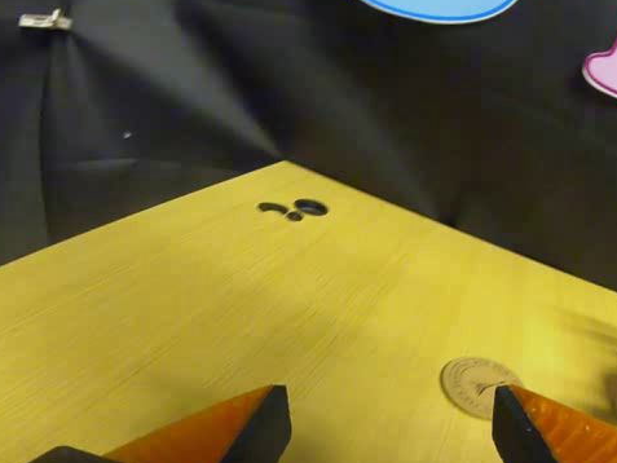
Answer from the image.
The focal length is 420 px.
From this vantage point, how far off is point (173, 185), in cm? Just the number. 74.5
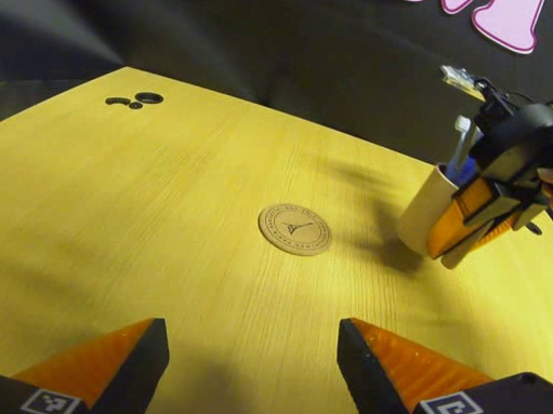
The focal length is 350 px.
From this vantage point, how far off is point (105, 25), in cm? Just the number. 54.8
